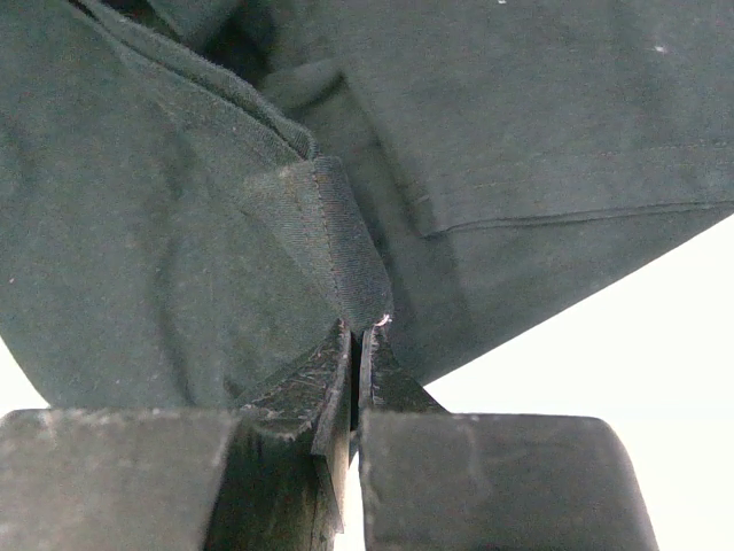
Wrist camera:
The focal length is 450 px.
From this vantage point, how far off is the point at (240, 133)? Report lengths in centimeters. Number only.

14.4

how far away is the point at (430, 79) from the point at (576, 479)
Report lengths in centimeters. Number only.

16.2

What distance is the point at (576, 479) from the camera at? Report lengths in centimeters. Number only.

3.1

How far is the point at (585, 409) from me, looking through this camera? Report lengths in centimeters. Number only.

20.4

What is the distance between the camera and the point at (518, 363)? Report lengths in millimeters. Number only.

200

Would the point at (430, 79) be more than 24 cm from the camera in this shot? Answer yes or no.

No.

